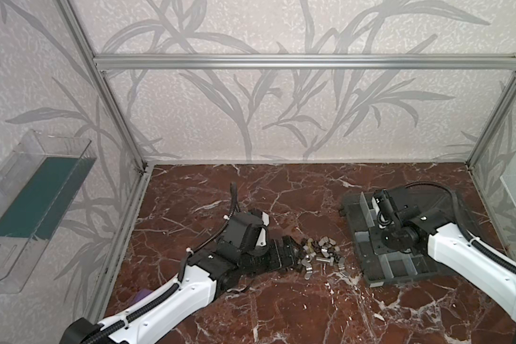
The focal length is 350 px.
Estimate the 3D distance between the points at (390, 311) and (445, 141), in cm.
65.2
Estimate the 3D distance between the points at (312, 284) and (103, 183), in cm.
69.5
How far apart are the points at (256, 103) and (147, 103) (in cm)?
33.8
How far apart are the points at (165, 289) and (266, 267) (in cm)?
26.2
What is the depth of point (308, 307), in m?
0.908
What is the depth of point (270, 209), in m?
1.114
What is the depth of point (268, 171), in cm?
122.5
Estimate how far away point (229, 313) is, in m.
0.898
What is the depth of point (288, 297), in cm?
92.9
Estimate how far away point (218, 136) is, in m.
1.200
